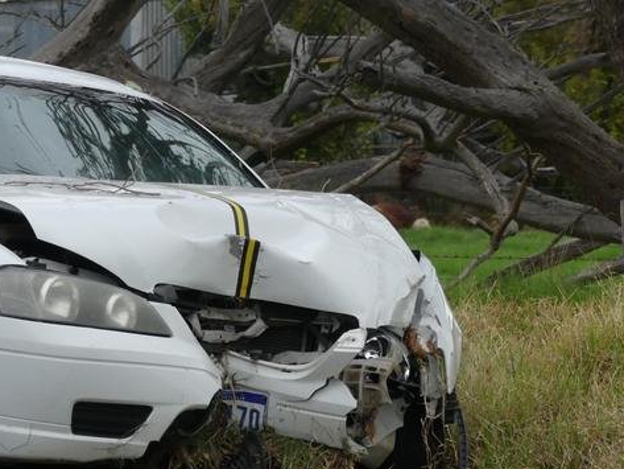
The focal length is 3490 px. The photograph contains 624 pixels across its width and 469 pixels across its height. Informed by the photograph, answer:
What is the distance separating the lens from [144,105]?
1528cm

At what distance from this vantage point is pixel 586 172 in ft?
74.3

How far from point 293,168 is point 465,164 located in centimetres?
153

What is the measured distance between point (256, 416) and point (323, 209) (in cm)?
177

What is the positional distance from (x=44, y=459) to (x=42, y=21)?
60.7 ft

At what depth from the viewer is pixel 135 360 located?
428 inches

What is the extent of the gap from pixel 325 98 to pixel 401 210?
30.3 metres

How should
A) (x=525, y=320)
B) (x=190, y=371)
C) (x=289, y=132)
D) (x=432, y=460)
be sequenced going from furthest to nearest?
1. (x=289, y=132)
2. (x=525, y=320)
3. (x=432, y=460)
4. (x=190, y=371)

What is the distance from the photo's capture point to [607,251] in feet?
134

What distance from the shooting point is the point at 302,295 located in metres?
11.8

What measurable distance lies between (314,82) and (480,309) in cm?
374

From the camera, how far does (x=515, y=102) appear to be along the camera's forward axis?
2187 cm

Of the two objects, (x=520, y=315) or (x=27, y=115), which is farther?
(x=520, y=315)

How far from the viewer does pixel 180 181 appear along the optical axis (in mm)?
14226

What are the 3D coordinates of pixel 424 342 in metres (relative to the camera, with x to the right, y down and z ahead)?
(0.40, 0.38, 12.43)

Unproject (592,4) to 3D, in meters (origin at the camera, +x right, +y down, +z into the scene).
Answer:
(1.81, -1.48, 22.54)

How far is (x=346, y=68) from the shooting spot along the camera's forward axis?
23725mm

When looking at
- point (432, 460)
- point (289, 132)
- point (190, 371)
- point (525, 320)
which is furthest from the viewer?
point (289, 132)

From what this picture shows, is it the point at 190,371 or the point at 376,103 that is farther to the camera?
the point at 376,103

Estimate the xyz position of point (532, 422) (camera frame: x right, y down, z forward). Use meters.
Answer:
(0.91, 0.77, 14.49)

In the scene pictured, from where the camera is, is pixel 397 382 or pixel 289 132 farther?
pixel 289 132

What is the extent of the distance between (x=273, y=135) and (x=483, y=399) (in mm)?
10572

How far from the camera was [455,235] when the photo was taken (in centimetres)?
5199
